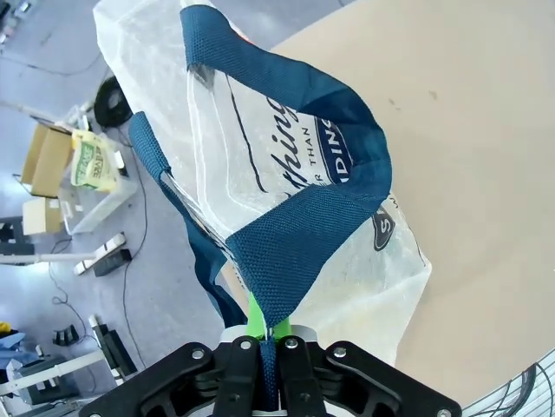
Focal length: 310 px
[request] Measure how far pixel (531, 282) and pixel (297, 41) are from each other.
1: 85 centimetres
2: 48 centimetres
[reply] 2
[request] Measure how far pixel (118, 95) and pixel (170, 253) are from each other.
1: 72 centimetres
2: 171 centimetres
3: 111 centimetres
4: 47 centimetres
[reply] 3
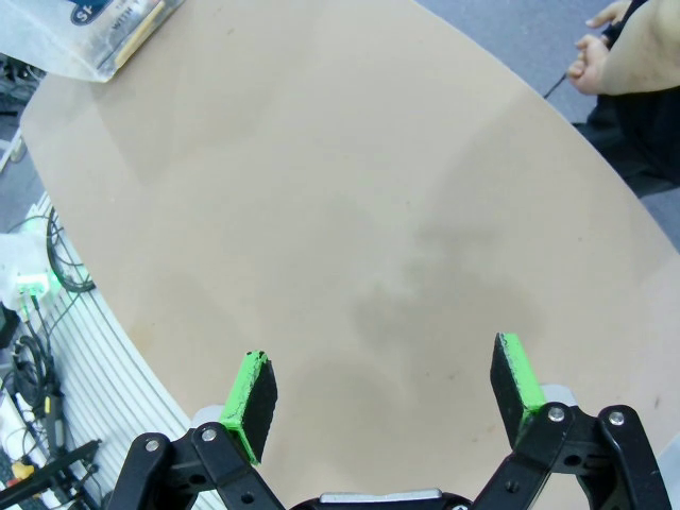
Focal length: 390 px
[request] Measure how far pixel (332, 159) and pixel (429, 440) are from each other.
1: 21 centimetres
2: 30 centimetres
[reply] 2
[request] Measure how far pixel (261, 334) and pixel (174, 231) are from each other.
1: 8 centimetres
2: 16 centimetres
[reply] 2
